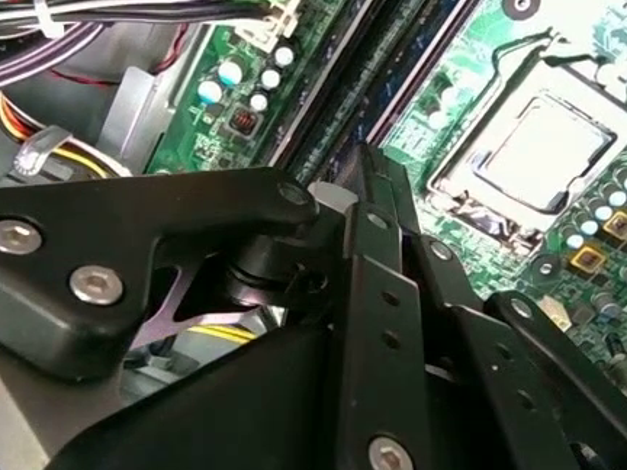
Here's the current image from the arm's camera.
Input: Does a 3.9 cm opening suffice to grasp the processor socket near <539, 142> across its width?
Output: No
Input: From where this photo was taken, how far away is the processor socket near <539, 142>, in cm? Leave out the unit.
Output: 20.1
